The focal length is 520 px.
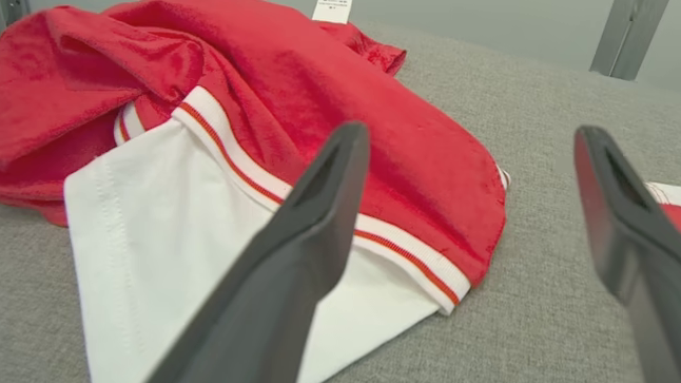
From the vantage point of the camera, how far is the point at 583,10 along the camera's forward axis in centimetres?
66.4

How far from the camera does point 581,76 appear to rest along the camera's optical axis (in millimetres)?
411

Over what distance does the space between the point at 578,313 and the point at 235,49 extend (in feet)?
0.678

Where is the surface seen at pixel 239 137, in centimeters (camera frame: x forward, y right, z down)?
(25.6, -4.6, -2.6)

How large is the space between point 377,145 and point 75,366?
143mm

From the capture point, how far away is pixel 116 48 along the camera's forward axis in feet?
0.820

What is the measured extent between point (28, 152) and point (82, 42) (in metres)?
0.054

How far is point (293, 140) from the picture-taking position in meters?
0.262

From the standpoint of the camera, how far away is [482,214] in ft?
0.800

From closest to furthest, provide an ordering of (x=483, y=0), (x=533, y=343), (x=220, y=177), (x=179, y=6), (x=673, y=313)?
(x=673, y=313)
(x=533, y=343)
(x=220, y=177)
(x=179, y=6)
(x=483, y=0)

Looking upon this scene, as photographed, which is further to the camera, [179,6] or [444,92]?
[444,92]

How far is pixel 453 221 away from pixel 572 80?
0.797ft

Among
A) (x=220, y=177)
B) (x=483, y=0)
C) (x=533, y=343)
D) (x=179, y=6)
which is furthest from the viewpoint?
(x=483, y=0)

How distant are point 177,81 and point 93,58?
0.039 m

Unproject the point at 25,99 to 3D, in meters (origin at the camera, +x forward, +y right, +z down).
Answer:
(0.259, -0.140, -0.043)

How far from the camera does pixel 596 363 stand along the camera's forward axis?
0.211 metres

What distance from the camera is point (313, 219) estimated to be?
8.4 cm

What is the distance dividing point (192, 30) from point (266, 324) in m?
0.235

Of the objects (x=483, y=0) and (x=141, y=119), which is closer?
(x=141, y=119)

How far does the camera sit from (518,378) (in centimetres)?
20.9

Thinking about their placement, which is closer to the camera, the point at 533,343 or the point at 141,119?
the point at 533,343

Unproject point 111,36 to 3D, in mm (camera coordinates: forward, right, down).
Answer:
(251, -103, -71)

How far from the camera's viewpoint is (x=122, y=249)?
22.8 cm
